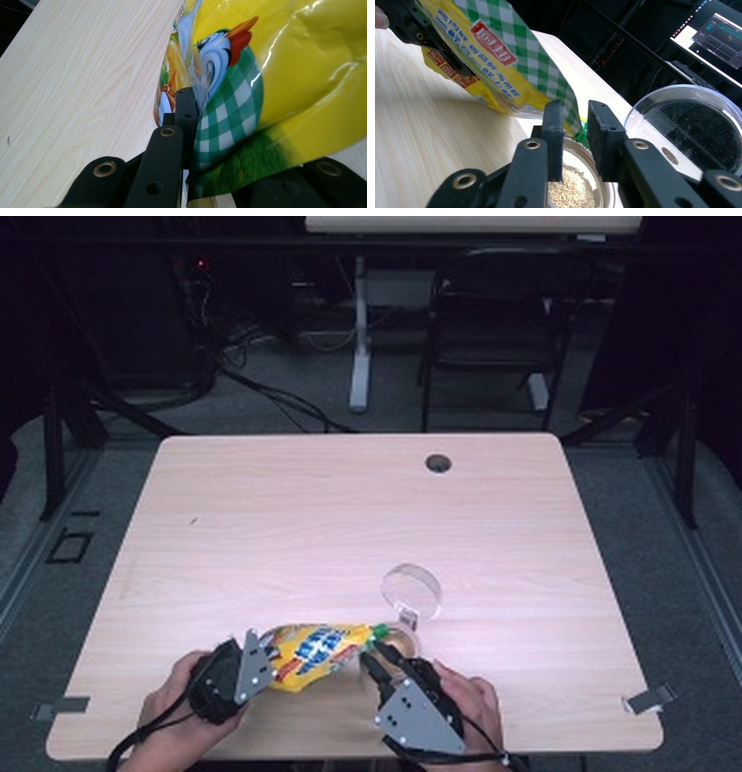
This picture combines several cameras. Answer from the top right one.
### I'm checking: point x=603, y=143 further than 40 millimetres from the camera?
Yes

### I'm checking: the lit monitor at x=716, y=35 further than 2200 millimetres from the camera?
No

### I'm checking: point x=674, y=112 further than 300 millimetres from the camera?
No

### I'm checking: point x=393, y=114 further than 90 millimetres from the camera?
Yes

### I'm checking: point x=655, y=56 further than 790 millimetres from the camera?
Yes

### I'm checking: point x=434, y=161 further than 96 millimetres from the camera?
Yes

